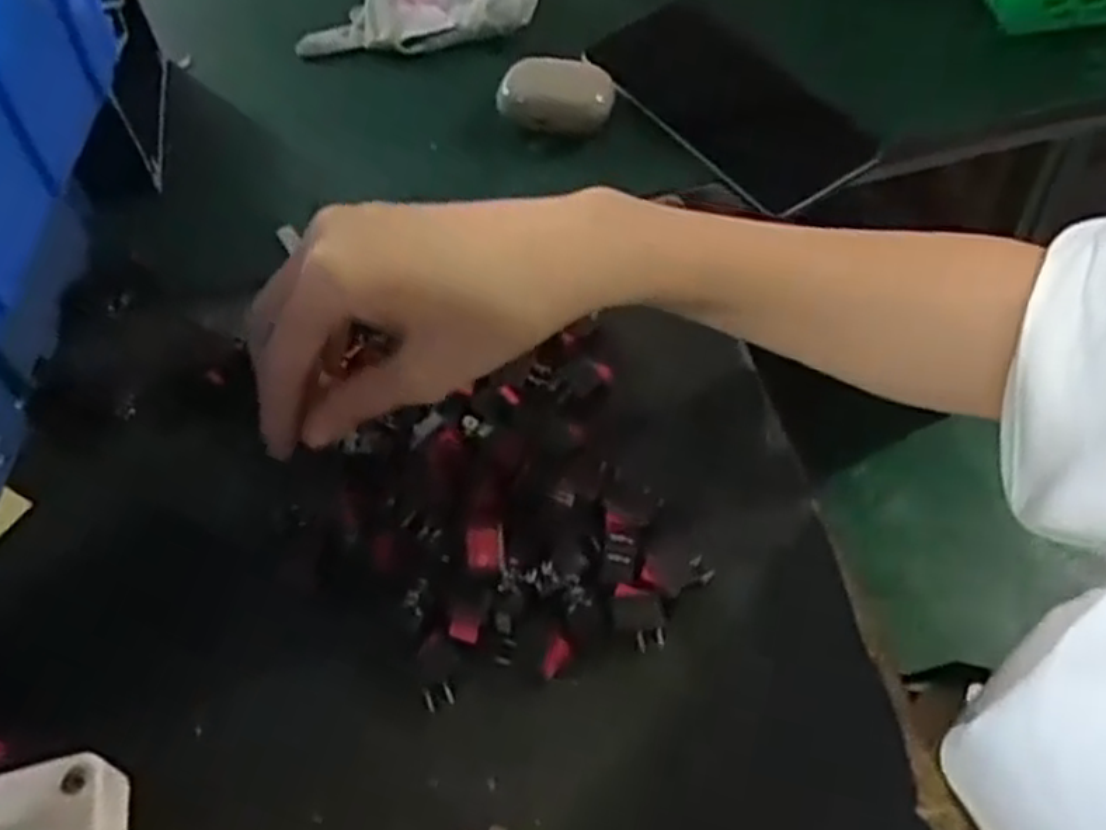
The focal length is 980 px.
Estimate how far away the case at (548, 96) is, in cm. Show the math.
Edge pixels: (497, 88), (614, 104)
True size ≈ 6.3 cm
Apparent size = √((614 - 497)² + (104 - 88)²) = 118 px
Distance = focal length × true size / apparent size = 980 × 6.3 / 118 = 52.3 cm
